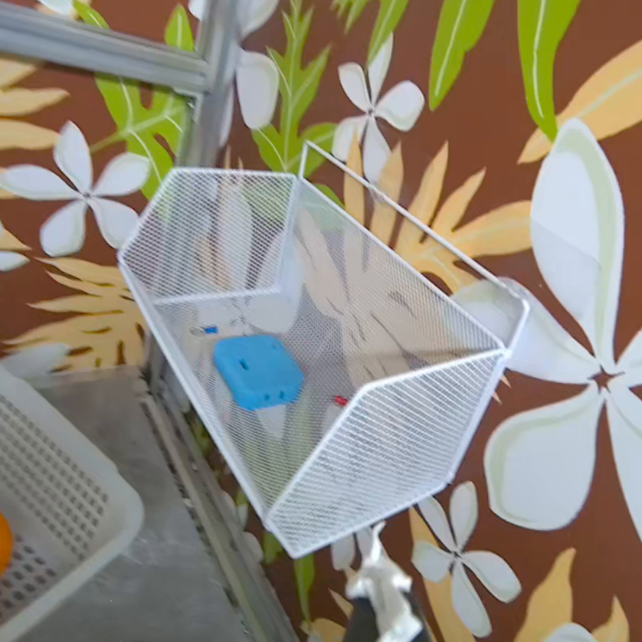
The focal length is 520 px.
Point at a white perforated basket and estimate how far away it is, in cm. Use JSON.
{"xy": [248, 256], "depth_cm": 48.0}
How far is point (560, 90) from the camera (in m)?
0.28
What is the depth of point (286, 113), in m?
0.48
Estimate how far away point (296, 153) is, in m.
0.48
